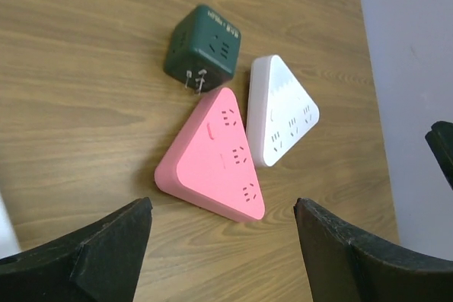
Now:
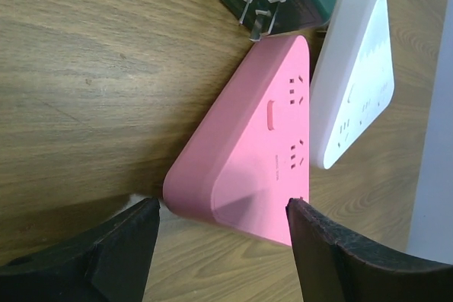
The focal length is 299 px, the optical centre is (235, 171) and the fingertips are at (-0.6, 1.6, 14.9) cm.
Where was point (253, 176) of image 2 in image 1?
[204, 164]
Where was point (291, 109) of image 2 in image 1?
[228, 128]
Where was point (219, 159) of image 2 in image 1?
[179, 155]
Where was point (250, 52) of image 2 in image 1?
[199, 102]
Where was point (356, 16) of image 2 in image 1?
[262, 70]
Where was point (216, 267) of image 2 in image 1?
[203, 239]
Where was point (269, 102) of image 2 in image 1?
[208, 123]
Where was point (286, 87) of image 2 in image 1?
[220, 115]
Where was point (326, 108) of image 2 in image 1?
[257, 126]
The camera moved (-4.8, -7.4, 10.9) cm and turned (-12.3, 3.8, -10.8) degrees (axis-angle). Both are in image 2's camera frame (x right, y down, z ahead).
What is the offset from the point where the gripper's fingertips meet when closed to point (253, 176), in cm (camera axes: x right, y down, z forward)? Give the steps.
In image 1: (204, 164)
Lens distortion: small
Without the rotation = (204, 164) rotated by (12.3, -3.8, 10.8) degrees = (191, 90)
Disparity in y = 90 − 176 = -86 px
Pixels from centre = 90 − 171 = -81 px
Depth = (focal length × move down − pixels from centre × move ahead) ÷ disparity = (299 × (-7.4) − (-81) × 10.9) ÷ (-86) = (-2212.6 − (-882.9)) ÷ (-86) = -1329.7 ÷ (-86) = 15.5 cm
Right of the camera = (x − centre x) × depth ÷ focal length = (253 − 235) × 15.5 ÷ 299 = 0.9 cm
Down from the camera = (y − centre y) × depth ÷ focal length = (176 − 171) × 15.5 ÷ 299 = 0.3 cm
From the fingertips = (right, down, depth) − fingertips = (0.9, 0.3, 15.5) − (-0.6, 1.6, 14.9) = (1.5, -1.3, 0.6) cm
If I closed now, would that point be between the fingertips? maybe
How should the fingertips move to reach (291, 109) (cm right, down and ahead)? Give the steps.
In image 1: (228, 128)
Lens distortion: small
Without the rotation = (228, 128) rotated by (12.3, -3.8, 10.8) degrees = (222, 57)
Disparity in x = 222 − 291 = -69 px
Pixels from centre = 222 − 235 = -13 px
Depth = (focal length × move right − pixels from centre × move ahead) ÷ disparity = (299 × (-4.8) − (-13) × 10.9) ÷ (-69) = (-1435.2 − (-141.7)) ÷ (-69) = -1293.5 ÷ (-69) = 18.7 cm
Right of the camera = (x − centre x) × depth ÷ focal length = (291 − 235) × 18.7 ÷ 299 = 3.5 cm
Down from the camera = (y − centre y) × depth ÷ focal length = (109 − 171) × 18.7 ÷ 299 = -3.9 cm
From the fingertips = (right, down, depth) − fingertips = (3.5, -3.9, 18.7) − (-0.6, 1.6, 14.9) = (4.1, -5.5, 3.8) cm
If I closed now, would that point be between the fingertips? no
